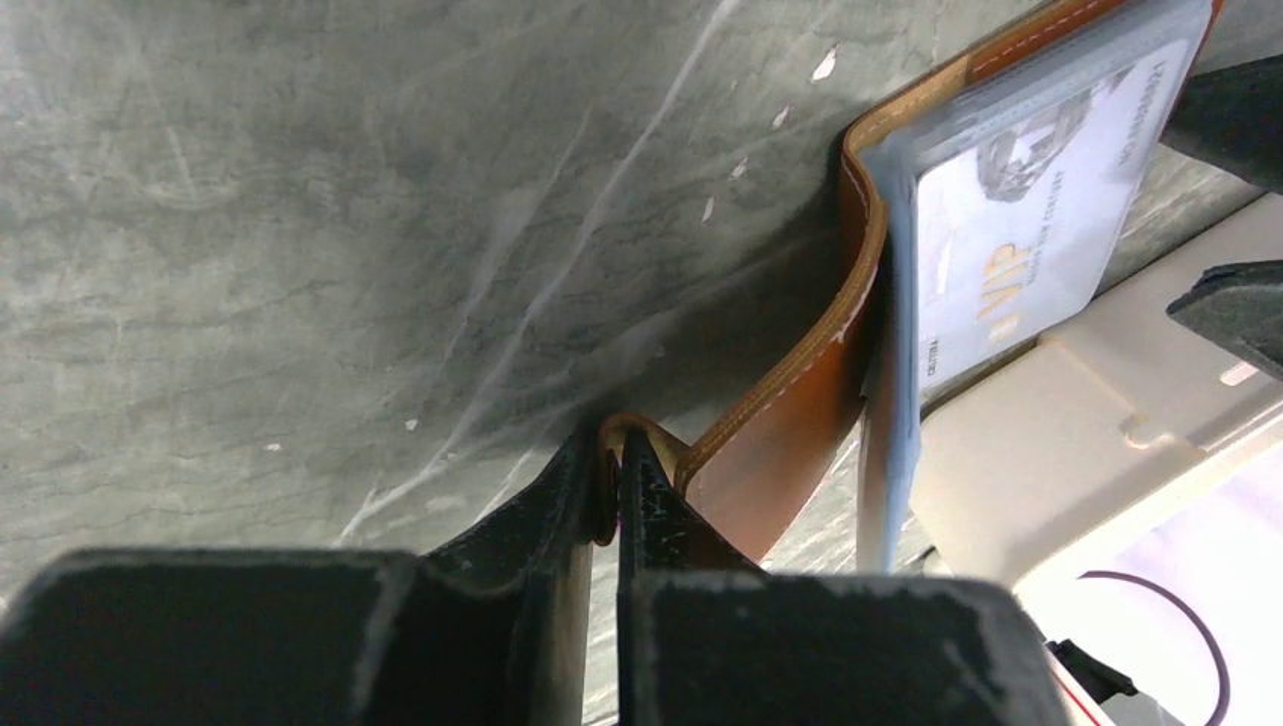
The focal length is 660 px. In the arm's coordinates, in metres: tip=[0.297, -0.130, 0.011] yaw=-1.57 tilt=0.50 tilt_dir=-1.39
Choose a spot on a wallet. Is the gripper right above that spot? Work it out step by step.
Wallet: at (746, 475)
Going straight down, the gripper lands at: (604, 429)
Error right in the picture ≈ 0.016 m
Error up in the picture ≈ 0.012 m, ignoring height (the point only appears below the landing spot because of the viewpoint)
Picture right, in the arm's axes = (cos(yaw), sin(yaw)) = (cos(-1.57), sin(-1.57)) = (0.001, -1.000)
Picture up, in the arm's axes = (-sin(yaw), cos(yaw)) = (1.000, 0.001)
Move = error right × picture right + error up × picture up = 0.016 × (0.001, -1.000) + 0.012 × (1.000, 0.001) = (0.012, -0.016) m
Target = tip + move = (0.297, -0.130) + (0.012, -0.016) = (0.309, -0.146) m
Length of the move = √(0.012² + (-0.016)²) = 0.02000 m
Lined up (within 0.02 m)? 0.02000 ≥ 0.02, so no
